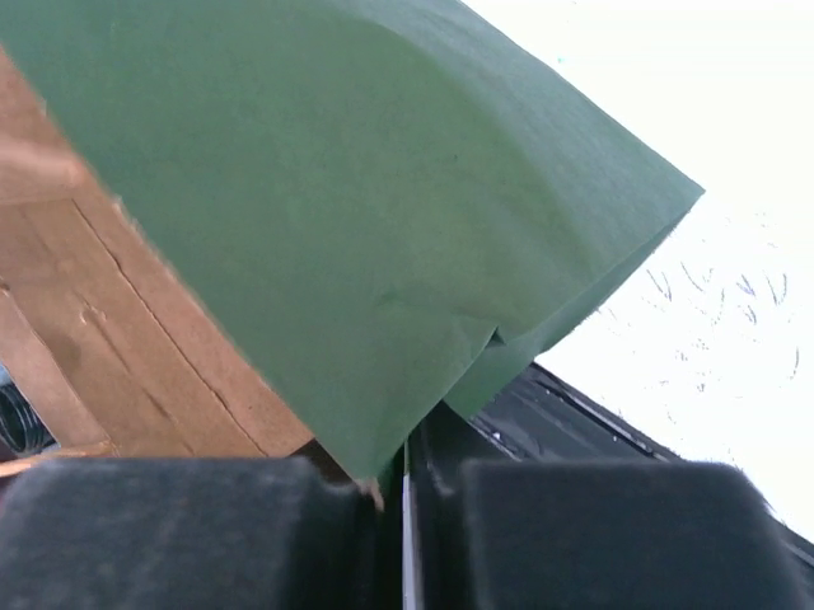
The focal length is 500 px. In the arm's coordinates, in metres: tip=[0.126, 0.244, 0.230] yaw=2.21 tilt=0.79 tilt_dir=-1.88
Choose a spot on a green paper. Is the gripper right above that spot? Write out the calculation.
Green paper: pixel (382, 228)
Going straight down, the gripper lands at: (573, 266)
Offset right in the picture ≈ 0.003 m
Offset up in the picture ≈ 0.045 m
Picture right, in the arm's axes = (cos(yaw), sin(yaw)) = (cos(2.21), sin(2.21)) = (-0.597, 0.803)
Picture up, in the arm's axes = (-sin(yaw), cos(yaw)) = (-0.803, -0.597)
Move = offset right × picture right + offset up × picture up = 0.003 × (-0.597, 0.803) + 0.045 × (-0.803, -0.597) = (-0.038, -0.024) m
Target = tip + move = (0.126, 0.244) + (-0.038, -0.024) = (0.088, 0.220) m
Length of the move = √((-0.038)² + (-0.024)²) = 0.045 m
Lined up (within 0.02 m)? 0.045 ≥ 0.02, so no
